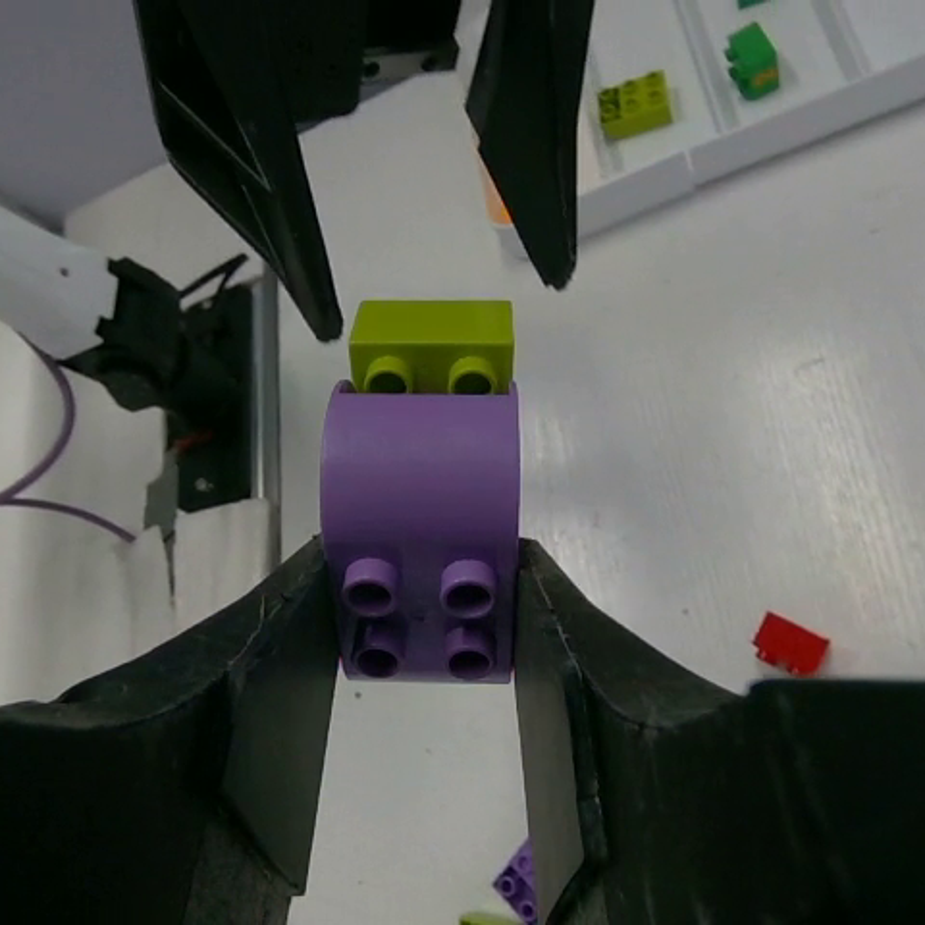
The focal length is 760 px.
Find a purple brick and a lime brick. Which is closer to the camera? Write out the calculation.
Purple brick: pixel (421, 511), depth ~ 12.1 cm
Lime brick: pixel (432, 345), depth ~ 14.3 cm
Compare the depths: 12.1 < 14.3
Closer: purple brick
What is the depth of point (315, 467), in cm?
57.7
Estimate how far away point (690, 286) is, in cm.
48.4
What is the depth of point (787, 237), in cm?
46.5
